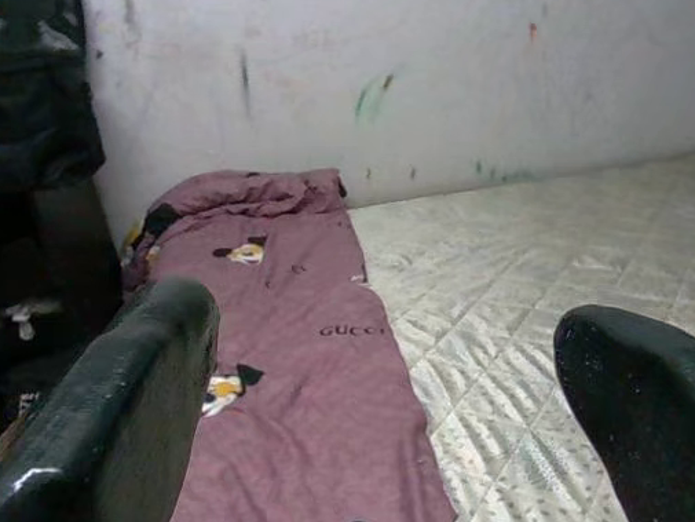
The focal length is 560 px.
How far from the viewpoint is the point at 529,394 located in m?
0.711

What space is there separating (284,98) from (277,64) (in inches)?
3.11

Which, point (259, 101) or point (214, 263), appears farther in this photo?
point (259, 101)

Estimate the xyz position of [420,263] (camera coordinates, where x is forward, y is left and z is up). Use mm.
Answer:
(1110, -144, -6)

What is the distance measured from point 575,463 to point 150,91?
46.27 inches

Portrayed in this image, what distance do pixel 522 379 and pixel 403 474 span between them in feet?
0.809

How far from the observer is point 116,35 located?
1.261 metres

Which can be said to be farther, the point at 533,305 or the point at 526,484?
the point at 533,305

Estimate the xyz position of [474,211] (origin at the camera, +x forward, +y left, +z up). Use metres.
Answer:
(1.356, -0.306, 0.119)

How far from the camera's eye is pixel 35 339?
1100mm

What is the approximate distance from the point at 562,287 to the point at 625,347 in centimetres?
94.0

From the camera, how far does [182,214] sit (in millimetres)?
1341

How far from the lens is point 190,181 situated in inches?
53.85

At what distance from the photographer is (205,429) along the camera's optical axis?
27.53 inches

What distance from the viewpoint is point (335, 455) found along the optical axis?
24.55 inches

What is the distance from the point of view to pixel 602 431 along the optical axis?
0.283ft

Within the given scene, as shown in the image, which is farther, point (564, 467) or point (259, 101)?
point (259, 101)
